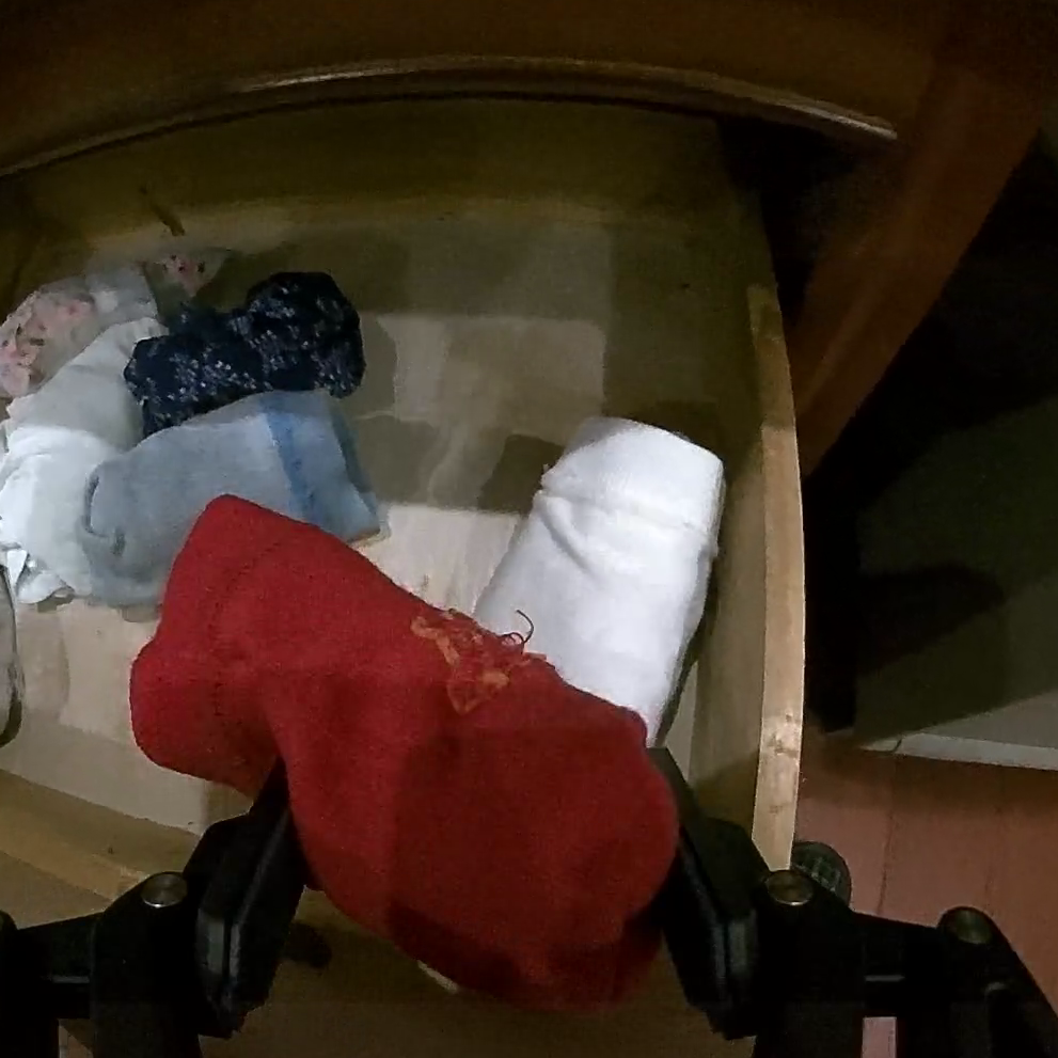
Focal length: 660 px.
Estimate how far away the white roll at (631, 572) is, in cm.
17.8
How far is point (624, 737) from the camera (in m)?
0.092
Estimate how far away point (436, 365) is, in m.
0.243
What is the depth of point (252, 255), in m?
0.270
